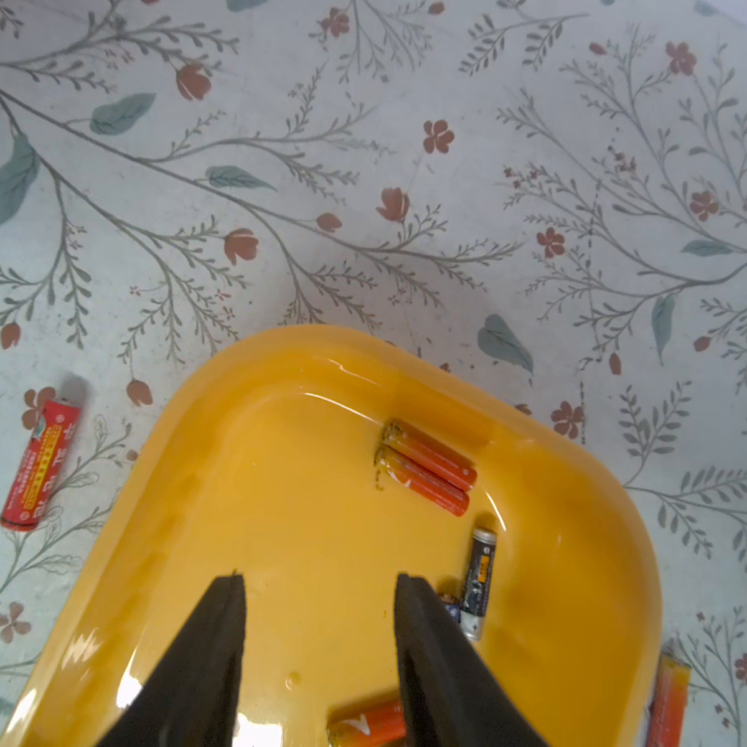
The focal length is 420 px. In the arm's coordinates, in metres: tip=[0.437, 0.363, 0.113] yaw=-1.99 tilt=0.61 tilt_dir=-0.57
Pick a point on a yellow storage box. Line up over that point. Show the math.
Yellow storage box: at (281, 493)
Where the gripper would land: (299, 521)
Error right in the picture: about -0.008 m
Error up in the picture: about 0.012 m
Picture right, in the arm's axes = (cos(yaw), sin(yaw)) = (cos(-1.99), sin(-1.99)) = (-0.407, -0.913)
Picture up, in the arm's axes = (-sin(yaw), cos(yaw)) = (0.913, -0.407)
Move = error right * picture right + error up * picture up = -0.008 * (-0.407, -0.913) + 0.012 * (0.913, -0.407) = (0.014, 0.002) m
New position = tip + move = (0.437, 0.363) + (0.014, 0.002) = (0.451, 0.365) m
Distance to move = sqrt(0.014^2 + 0.002^2) = 0.014 m
Already lined up (within 0.02 m)? 0.014 < 0.02, so yes
